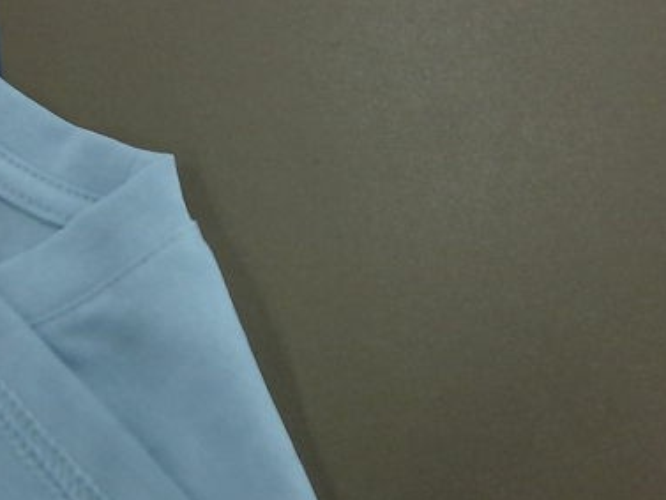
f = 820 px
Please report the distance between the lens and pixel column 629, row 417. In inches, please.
I'd estimate 6.9 inches.
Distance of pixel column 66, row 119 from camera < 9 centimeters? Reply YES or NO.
NO
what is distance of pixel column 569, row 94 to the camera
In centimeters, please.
I'd say 20.2 centimeters.
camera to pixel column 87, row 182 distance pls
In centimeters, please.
Its depth is about 19.3 centimeters.
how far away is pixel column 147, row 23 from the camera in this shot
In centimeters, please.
Approximately 21.0 centimeters.
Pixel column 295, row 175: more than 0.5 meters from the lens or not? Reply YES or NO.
NO
